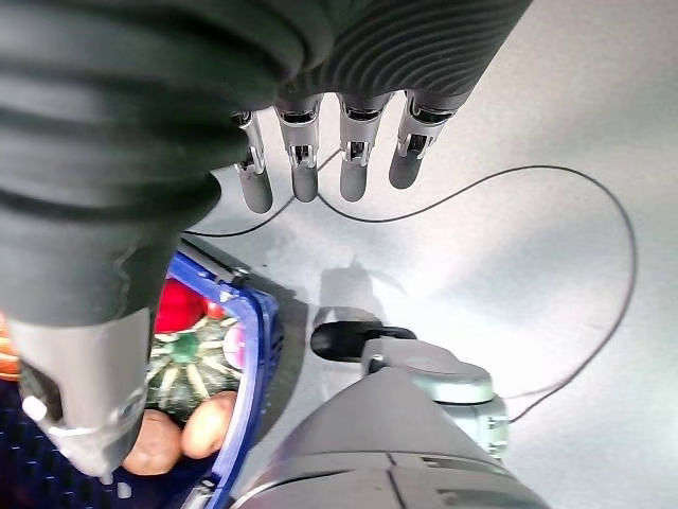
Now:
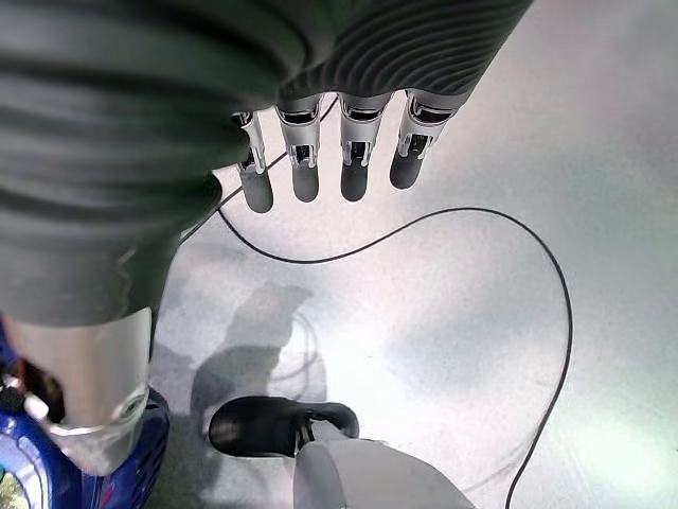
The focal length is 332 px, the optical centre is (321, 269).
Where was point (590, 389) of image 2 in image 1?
[646, 335]
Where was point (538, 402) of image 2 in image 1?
[589, 343]
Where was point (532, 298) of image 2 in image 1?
[594, 250]
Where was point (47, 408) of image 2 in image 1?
on the gripper
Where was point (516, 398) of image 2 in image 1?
[567, 338]
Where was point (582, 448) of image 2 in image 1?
[630, 385]
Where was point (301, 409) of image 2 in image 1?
[374, 330]
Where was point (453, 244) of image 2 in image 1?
[517, 200]
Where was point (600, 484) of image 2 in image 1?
[645, 417]
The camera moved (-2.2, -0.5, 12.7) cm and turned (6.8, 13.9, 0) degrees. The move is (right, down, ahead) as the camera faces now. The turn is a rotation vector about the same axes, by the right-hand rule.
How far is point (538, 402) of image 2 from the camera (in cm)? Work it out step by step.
Match in image 1: (589, 343)
Lens distortion: small
With the camera's turn undone = (589, 343) rotated by (-6.8, -13.9, 0) degrees = (482, 372)
Disparity in x = 482 − 538 = -56 px
Pixels from centre = 482 − 321 = 161 px
Depth = (focal length × move right − pixels from centre × move ahead) ÷ disparity = (332 × (-2.2) − 161 × 12.7) ÷ (-56) = (-730.4 − 2044.7) ÷ (-56) = -2775.1 ÷ (-56) = 49.6 cm
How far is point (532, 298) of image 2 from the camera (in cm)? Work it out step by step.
Match in image 1: (594, 250)
Lens distortion: small
With the camera's turn undone = (594, 250) rotated by (-6.8, -13.9, 0) degrees = (480, 290)
Disparity in x = 480 − 532 = -52 px
Pixels from centre = 480 − 321 = 159 px
Depth = (focal length × move right − pixels from centre × move ahead) ÷ disparity = (332 × (-2.2) − 159 × 12.7) ÷ (-52) = (-730.4 − 2019.3) ÷ (-52) = -2749.7 ÷ (-52) = 52.9 cm
